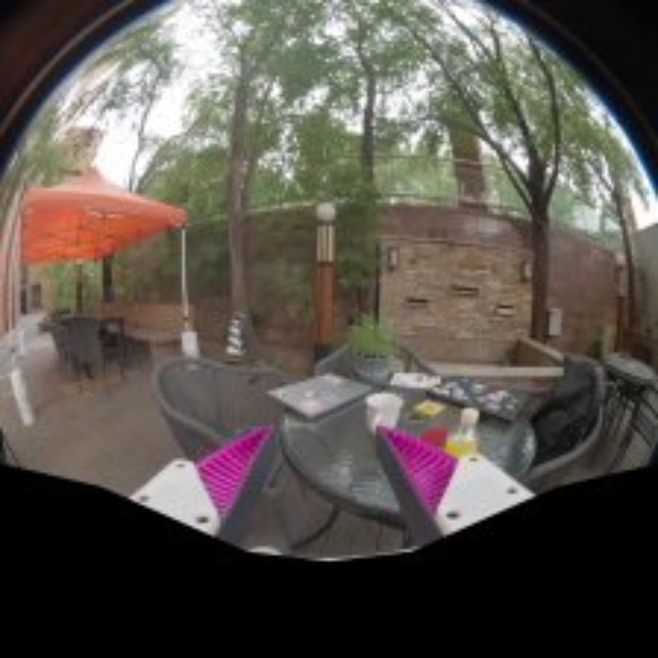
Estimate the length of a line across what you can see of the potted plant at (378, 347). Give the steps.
True size ≈ 15.5 cm
Edges: (354, 354), (394, 344)
Size in pixels = √((394 − 354)² + (354 − 344)²) = 41 px
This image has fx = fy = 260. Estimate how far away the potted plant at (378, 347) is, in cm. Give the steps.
Distance = focal length × true size ÷ size in pixels = 260 × 15.5 ÷ 41 = 98.3 cm
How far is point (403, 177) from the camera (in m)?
3.065
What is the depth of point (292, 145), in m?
2.936
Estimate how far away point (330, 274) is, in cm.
277.4
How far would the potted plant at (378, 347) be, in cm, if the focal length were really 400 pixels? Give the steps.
Distance = focal length × true size ÷ size in pixels = 400 × 15.5 ÷ 41 = 151.2 cm
